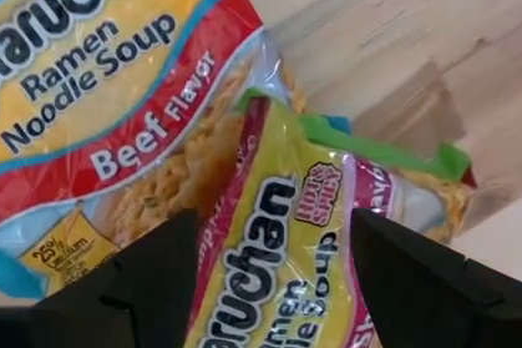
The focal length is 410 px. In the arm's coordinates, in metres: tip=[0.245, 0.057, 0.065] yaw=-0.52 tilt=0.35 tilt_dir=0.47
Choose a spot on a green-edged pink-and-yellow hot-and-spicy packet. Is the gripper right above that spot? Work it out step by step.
Green-edged pink-and-yellow hot-and-spicy packet: pixel (297, 240)
Spot straight below the gripper: (259, 215)
Offset right in the picture ≈ 0.013 m
Offset up in the picture ≈ -0.008 m
Picture right, in the arm's axes = (cos(yaw), sin(yaw)) = (cos(-0.52), sin(-0.52)) = (0.868, -0.497)
Picture up, in the arm's axes = (-sin(yaw), cos(yaw)) = (0.497, 0.868)
Move = offset right * picture right + offset up * picture up = 0.013 * (0.868, -0.497) + (-0.008) * (0.497, 0.868) = (0.007, -0.013) m
Target = tip + move = (0.245, 0.057) + (0.007, -0.013) = (0.252, 0.044) m
Distance to move = sqrt(0.007^2 + (-0.013)^2) = 0.015 m
Lined up (within 0.02 m)? 0.015 < 0.02, so yes
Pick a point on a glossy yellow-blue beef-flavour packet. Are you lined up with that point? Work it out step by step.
Glossy yellow-blue beef-flavour packet: pixel (72, 91)
Spot straight below the gripper: (259, 215)
Offset right in the picture ≈ -0.056 m
Offset up in the picture ≈ 0.039 m
Picture right, in the arm's axes = (cos(yaw), sin(yaw)) = (cos(-0.52), sin(-0.52)) = (0.868, -0.497)
Picture up, in the arm's axes = (-sin(yaw), cos(yaw)) = (0.497, 0.868)
Move = offset right * picture right + offset up * picture up = -0.056 * (0.868, -0.497) + 0.039 * (0.497, 0.868) = (-0.029, 0.062) m
Target = tip + move = (0.245, 0.057) + (-0.029, 0.062) = (0.216, 0.119) m
Distance to move = sqrt((-0.029)^2 + 0.062^2) = 0.068 m
Lined up (within 0.02 m)? 0.068 >= 0.02, so no
